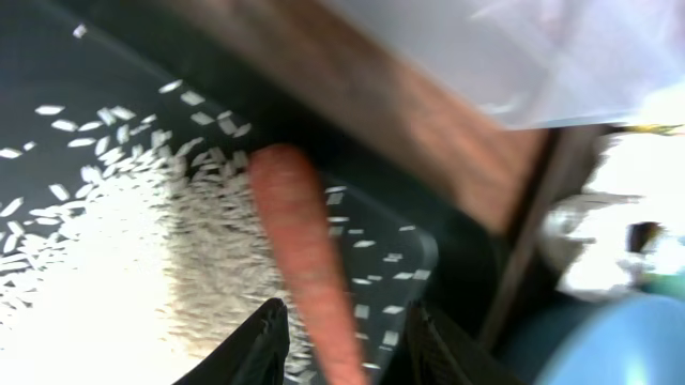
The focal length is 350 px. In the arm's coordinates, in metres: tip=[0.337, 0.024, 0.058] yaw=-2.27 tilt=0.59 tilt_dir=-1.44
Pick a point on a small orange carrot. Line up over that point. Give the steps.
Small orange carrot: at (305, 256)
Where the gripper would land: (297, 276)
Offset right in the picture ≈ 0.002 m
Offset up in the picture ≈ 0.008 m
Picture right, in the arm's axes = (cos(yaw), sin(yaw)) = (cos(-2.27), sin(-2.27)) = (-0.644, -0.765)
Picture up, in the arm's axes = (-sin(yaw), cos(yaw)) = (0.765, -0.644)
Move = offset right * picture right + offset up * picture up = 0.002 * (-0.644, -0.765) + 0.008 * (0.765, -0.644) = (0.005, -0.007) m
Target = tip + move = (0.337, 0.024) + (0.005, -0.007) = (0.342, 0.017) m
Length of the move = sqrt(0.005^2 + (-0.007)^2) = 0.009 m
Already lined up (within 0.02 m)? 0.009 < 0.02, so yes
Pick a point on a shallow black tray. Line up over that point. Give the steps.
Shallow black tray: at (412, 244)
Where the gripper would land: (297, 276)
Offset right in the picture ≈ 0.069 m
Offset up in the picture ≈ 0.005 m
Picture right, in the arm's axes = (cos(yaw), sin(yaw)) = (cos(-2.27), sin(-2.27)) = (-0.644, -0.765)
Picture up, in the arm's axes = (-sin(yaw), cos(yaw)) = (0.765, -0.644)
Move = offset right * picture right + offset up * picture up = 0.069 * (-0.644, -0.765) + 0.005 * (0.765, -0.644) = (-0.041, -0.056) m
Target = tip + move = (0.337, 0.024) + (-0.041, -0.056) = (0.296, -0.032) m
Length of the move = sqrt((-0.041)^2 + (-0.056)^2) = 0.069 m
Already lined up (within 0.02 m)? 0.069 >= 0.02, so no
